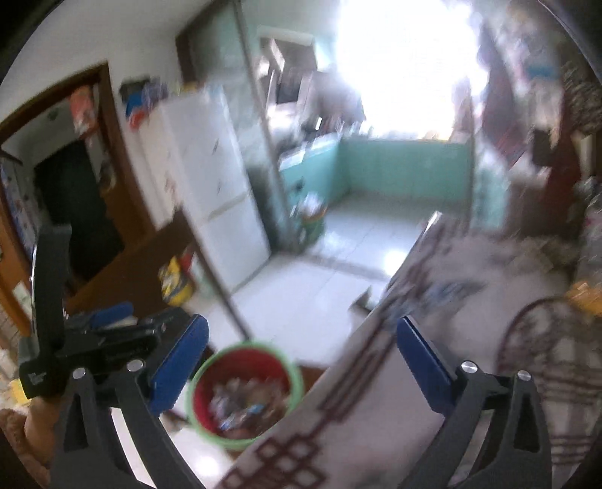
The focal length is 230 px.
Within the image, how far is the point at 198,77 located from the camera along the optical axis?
1.428 meters

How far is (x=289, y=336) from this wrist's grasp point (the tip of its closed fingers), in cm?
123.6

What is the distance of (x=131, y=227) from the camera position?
1.939 metres

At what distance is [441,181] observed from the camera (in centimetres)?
206.9

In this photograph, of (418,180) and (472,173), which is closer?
(472,173)

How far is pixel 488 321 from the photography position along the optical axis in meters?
0.294

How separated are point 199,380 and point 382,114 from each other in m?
3.162

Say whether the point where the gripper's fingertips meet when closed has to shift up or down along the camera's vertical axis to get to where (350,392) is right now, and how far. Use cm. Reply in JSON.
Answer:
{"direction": "down", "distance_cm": 15.7}

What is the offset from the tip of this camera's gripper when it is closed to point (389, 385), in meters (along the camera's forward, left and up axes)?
(0.140, -0.122, -0.149)

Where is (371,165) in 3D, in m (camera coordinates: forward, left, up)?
(2.497, -0.821, 1.032)

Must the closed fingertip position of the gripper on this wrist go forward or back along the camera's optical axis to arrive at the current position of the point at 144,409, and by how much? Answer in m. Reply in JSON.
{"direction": "back", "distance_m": 0.084}

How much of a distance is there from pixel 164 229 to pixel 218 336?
3.634 feet

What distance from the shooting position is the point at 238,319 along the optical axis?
627 mm

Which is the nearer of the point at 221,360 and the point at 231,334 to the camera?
the point at 221,360

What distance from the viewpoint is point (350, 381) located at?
0.952 feet

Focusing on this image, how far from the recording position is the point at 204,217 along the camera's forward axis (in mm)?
1422

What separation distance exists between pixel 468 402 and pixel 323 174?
2.485 metres

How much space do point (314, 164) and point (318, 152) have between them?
0.479ft

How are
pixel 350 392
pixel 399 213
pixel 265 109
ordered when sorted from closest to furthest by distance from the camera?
pixel 350 392
pixel 265 109
pixel 399 213

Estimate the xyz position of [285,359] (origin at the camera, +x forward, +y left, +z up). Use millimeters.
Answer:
(423, 31, -210)

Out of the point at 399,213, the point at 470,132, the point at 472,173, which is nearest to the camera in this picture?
the point at 470,132

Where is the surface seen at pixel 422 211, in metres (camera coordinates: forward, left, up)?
(2.149, -1.259, 0.433)

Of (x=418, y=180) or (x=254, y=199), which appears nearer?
(x=254, y=199)

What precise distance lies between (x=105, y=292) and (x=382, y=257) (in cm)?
169.6

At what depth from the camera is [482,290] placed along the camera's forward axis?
350 millimetres

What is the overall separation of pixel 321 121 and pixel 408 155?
1093 millimetres

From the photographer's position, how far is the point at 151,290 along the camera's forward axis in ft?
1.458
